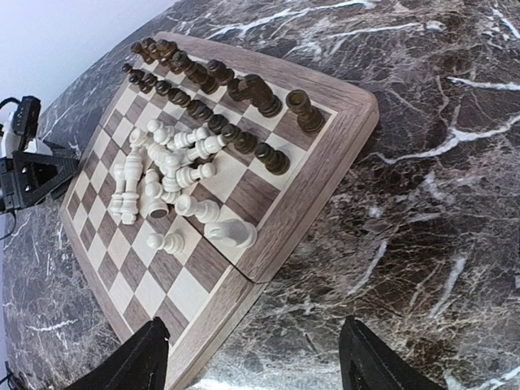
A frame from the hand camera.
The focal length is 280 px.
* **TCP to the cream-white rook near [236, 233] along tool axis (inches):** 3.0
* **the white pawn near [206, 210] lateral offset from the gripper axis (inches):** left 1.2
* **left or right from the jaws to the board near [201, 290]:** left
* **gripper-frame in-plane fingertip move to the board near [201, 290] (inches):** left 1.4, down 2.0
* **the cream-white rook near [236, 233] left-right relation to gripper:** left
